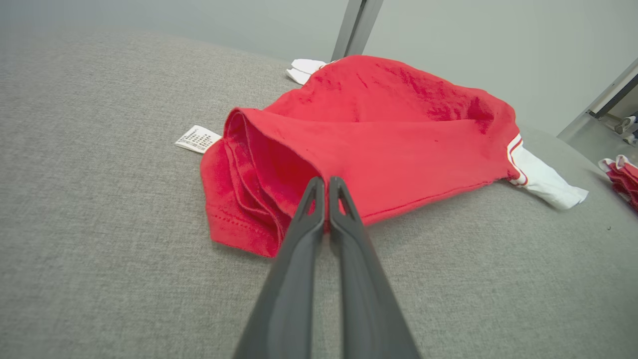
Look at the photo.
The point at (180, 56) or the red hem at (239, 224): which one is farther away from the camera? Answer: the point at (180, 56)
what is distance of the point at (351, 46) to the camera Answer: 0.649 m
Would you say the point at (506, 89) lies more than 0.4 m from where the camera is? (Y/N) Answer: Y
Tell me how far into the scene the point at (280, 220) sits, measured from the camera. Answer: 0.142 m
Guess how far the point at (493, 27) is from the lens. Answer: 0.652 m
